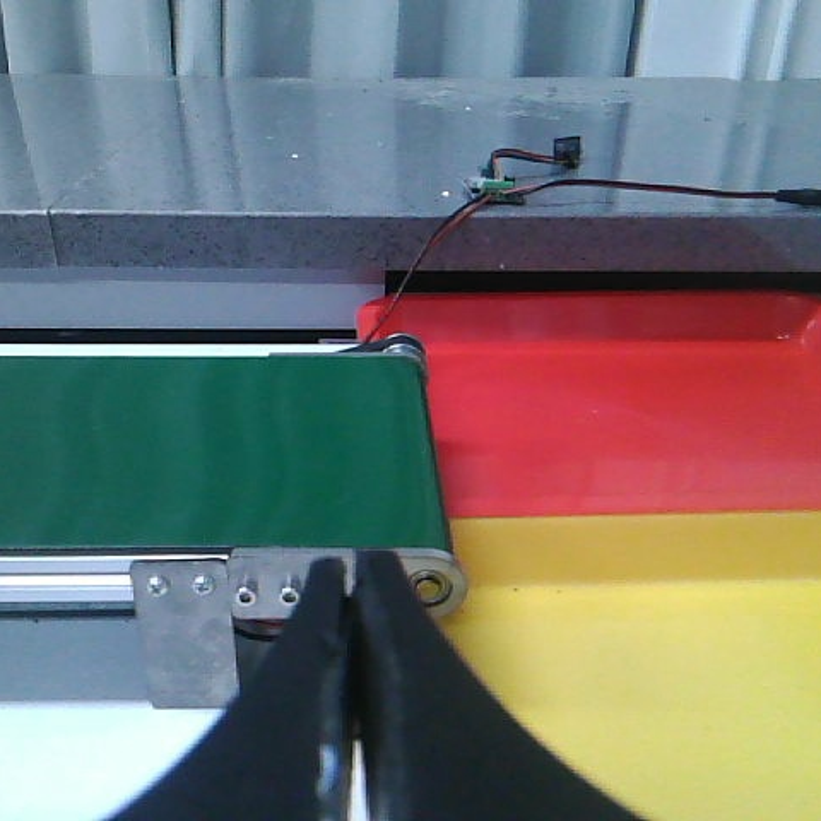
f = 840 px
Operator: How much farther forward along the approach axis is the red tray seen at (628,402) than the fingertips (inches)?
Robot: 15.0
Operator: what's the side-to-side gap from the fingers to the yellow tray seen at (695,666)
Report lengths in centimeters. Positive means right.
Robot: 13.1
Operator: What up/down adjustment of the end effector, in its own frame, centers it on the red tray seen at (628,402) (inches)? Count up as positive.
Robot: -4.6
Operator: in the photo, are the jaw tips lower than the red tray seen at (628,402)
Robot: Yes.
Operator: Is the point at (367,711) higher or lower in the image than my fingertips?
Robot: Lower.
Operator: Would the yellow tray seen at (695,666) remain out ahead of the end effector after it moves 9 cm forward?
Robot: Yes.
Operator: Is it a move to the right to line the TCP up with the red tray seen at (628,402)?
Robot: Yes.
